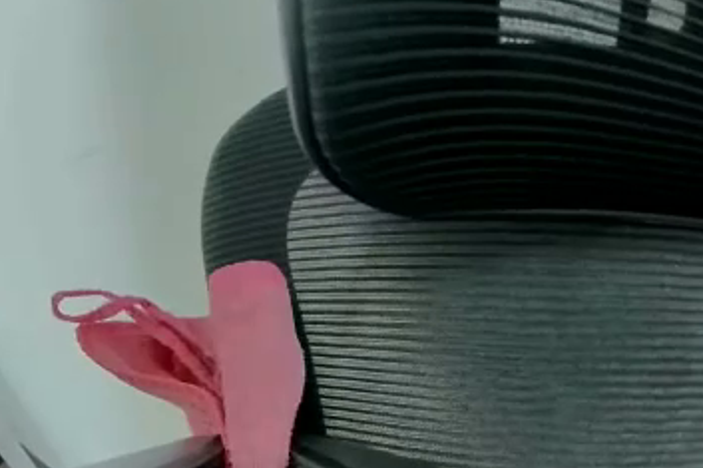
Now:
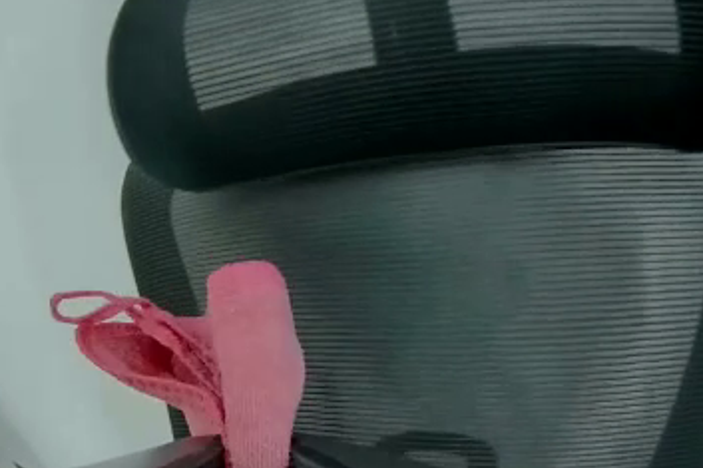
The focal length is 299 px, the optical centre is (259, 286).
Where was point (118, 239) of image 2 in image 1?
[180, 258]
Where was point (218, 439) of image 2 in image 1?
on the gripper
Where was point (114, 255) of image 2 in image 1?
[172, 279]
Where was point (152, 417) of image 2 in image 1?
out of view
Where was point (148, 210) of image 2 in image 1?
[250, 227]
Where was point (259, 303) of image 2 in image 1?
moved
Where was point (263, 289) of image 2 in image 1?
moved
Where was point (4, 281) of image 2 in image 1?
[27, 286]
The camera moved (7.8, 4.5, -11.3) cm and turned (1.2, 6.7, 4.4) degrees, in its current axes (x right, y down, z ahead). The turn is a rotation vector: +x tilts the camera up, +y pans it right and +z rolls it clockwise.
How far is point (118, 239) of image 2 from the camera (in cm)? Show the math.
Same point in image 1: (180, 258)
Lens distortion: too large to triangulate
Depth ≈ 34.4 cm
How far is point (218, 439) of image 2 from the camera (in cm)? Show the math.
Same point in image 1: it moves with the camera, so can't triangulate
Depth ≈ 9.3 cm
